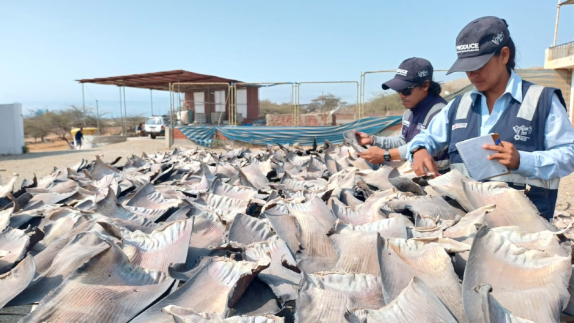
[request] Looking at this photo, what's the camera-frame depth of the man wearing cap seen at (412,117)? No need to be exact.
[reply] 3.8 m
